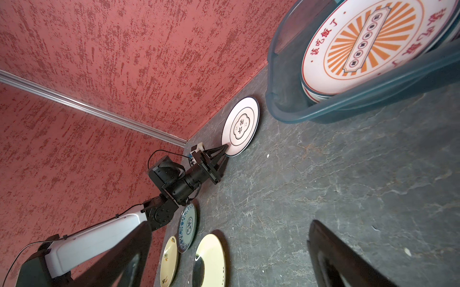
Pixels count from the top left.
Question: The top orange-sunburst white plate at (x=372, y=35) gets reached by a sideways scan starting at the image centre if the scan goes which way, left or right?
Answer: right

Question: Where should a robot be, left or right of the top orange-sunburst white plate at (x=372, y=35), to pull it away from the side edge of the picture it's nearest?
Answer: left

